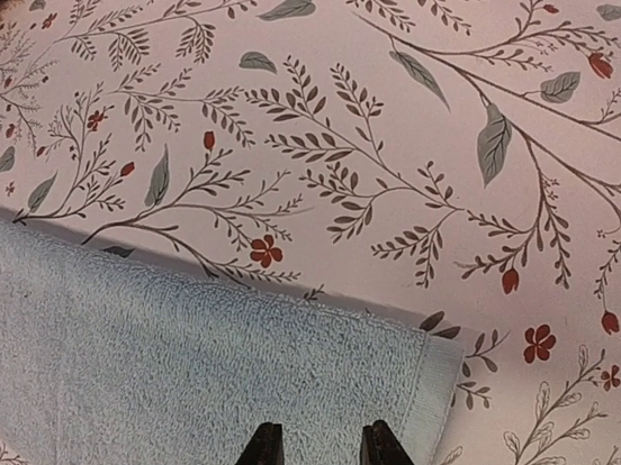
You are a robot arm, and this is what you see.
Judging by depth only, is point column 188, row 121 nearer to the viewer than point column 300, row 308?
No.
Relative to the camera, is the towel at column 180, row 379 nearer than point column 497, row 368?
No.
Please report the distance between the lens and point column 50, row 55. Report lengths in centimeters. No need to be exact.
22 centimeters.
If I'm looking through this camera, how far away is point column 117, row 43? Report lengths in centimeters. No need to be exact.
21 centimeters.
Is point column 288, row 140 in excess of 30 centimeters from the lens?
No.
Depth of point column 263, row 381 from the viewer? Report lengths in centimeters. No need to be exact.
16 centimeters.
